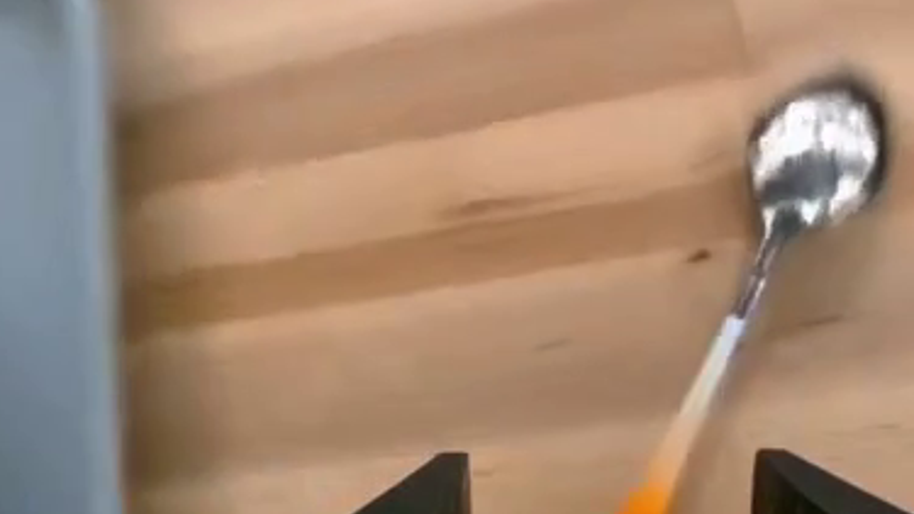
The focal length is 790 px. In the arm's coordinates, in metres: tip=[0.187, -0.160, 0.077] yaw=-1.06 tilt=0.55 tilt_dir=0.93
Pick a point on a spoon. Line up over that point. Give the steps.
Spoon: at (661, 476)
Going straight down, the gripper lands at: (678, 467)
Offset right in the image ≈ -0.004 m
Offset up in the image ≈ -0.003 m
Image right, in the arm's axes = (cos(yaw), sin(yaw)) = (cos(-1.06), sin(-1.06)) = (0.489, -0.872)
Image up, in the arm's axes = (-sin(yaw), cos(yaw)) = (0.872, 0.489)
Move = offset right · image right + offset up · image up = -0.004 · (0.489, -0.872) + (-0.003) · (0.872, 0.489) = (-0.005, 0.002) m
New position = tip + move = (0.187, -0.160) + (-0.005, 0.002) = (0.182, -0.158) m
Distance to move = √((-0.005)² + 0.002²) = 0.005 m
Lined up already (within 0.02 m)? 0.005 < 0.02, so yes
